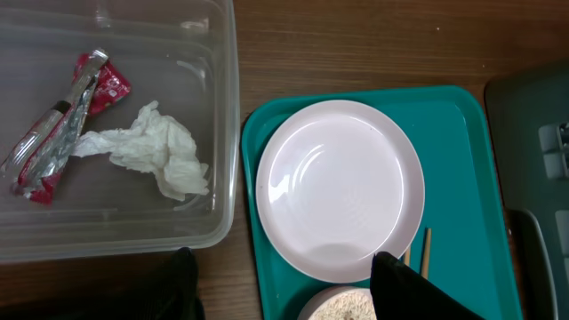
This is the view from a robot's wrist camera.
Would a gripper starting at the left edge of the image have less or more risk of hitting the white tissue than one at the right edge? more
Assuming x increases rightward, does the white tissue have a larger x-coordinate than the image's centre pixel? no
